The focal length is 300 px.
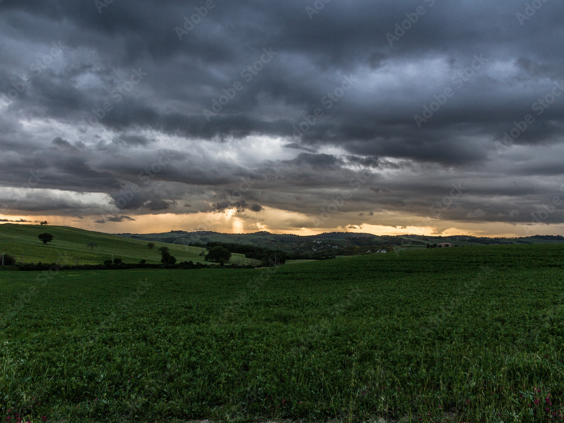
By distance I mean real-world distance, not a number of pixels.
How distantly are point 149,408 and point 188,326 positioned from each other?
10.6 metres

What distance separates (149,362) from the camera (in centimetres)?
1022

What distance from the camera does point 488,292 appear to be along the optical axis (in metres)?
26.7

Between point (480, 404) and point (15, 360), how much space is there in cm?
1350

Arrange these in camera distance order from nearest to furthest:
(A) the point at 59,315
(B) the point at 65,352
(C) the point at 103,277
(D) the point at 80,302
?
(B) the point at 65,352 → (A) the point at 59,315 → (D) the point at 80,302 → (C) the point at 103,277

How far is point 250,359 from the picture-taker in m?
10.6

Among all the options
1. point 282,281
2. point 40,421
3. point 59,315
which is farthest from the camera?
point 282,281

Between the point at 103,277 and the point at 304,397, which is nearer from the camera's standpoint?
the point at 304,397

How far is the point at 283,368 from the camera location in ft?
31.5

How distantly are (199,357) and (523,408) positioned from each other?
358 inches

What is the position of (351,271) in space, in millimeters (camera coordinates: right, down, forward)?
(13536, 11999, 59481)

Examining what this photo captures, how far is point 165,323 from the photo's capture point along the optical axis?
18894mm

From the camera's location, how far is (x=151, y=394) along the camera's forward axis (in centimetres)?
792

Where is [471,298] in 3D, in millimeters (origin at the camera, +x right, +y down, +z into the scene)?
(14700, 6831, 23745)

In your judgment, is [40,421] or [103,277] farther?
[103,277]

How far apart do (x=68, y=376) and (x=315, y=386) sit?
7.33 m

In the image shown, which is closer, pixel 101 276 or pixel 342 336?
pixel 342 336

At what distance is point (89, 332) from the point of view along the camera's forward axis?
48.6ft

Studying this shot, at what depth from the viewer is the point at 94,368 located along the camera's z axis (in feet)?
30.8

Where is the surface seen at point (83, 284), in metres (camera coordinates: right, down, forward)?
(-37.22, 13.81, 55.75)

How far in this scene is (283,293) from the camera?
34171 millimetres

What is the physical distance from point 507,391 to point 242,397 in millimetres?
6259

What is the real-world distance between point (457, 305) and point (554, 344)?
1054cm
